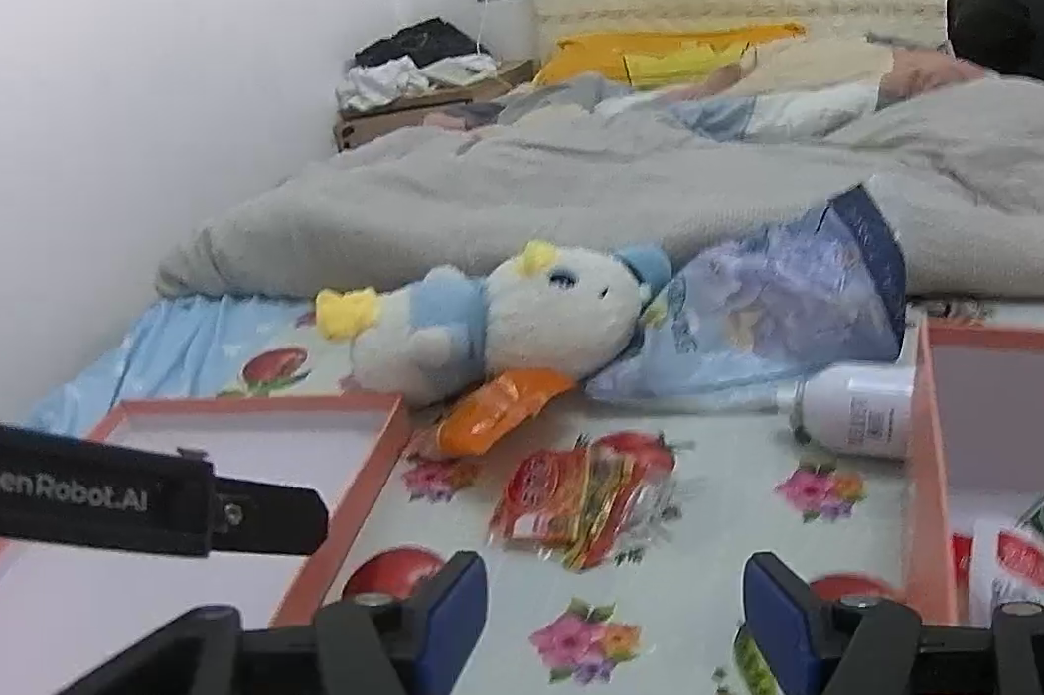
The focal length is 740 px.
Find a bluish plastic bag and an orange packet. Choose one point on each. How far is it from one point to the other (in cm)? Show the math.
Bluish plastic bag: pixel (787, 304), depth ≈ 52.6 cm
Orange packet: pixel (501, 408), depth ≈ 48.4 cm
Offset across the image ≈ 21.4 cm
Depth offset = 52.6 - 48.4 = 4.2 cm
Straight-line distance = √(offset across the image² + depth offset²) = √(21.4² + 4.2²) = 21.8 cm
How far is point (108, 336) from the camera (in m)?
1.158
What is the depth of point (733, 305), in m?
0.545
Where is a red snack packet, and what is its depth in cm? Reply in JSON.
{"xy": [579, 497], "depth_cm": 45.4}
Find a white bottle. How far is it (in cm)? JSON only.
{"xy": [855, 397], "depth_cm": 44.6}
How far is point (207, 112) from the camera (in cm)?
134.8
